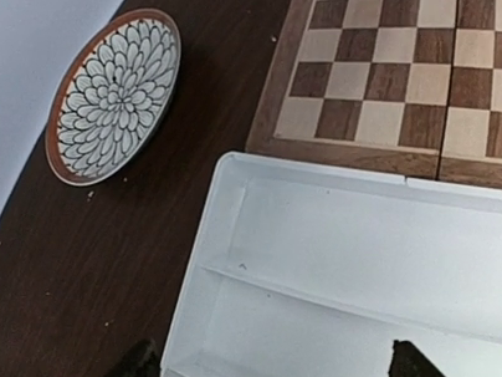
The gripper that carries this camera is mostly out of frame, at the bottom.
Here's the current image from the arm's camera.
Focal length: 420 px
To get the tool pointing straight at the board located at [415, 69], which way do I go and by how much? Translate 96 millimeters right and 23 millimeters up.
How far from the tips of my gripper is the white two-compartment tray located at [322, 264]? It measures 188 millimeters.
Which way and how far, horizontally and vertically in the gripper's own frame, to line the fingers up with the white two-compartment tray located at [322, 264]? Go 32 millimeters right and 99 millimeters down.
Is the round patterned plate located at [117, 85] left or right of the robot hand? It's left for the round patterned plate.
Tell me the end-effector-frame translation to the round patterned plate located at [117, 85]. Shift 180 millimeters left, 36 millimeters down and 377 millimeters forward.
